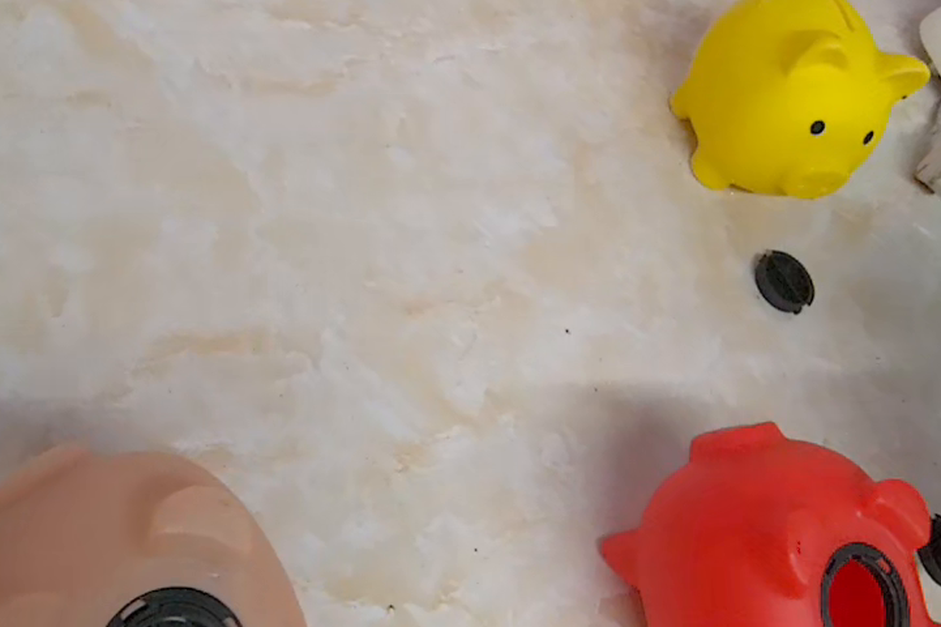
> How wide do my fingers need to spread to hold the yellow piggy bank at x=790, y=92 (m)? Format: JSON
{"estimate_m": 0.109}
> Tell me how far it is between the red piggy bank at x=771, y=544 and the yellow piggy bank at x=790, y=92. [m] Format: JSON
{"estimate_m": 0.255}
